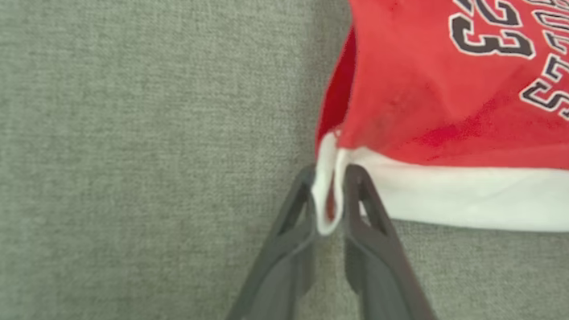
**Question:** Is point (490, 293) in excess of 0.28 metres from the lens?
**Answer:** nope

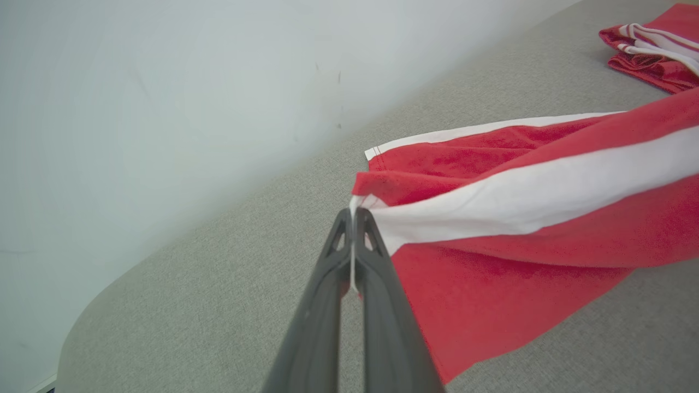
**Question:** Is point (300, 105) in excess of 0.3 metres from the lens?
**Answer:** yep

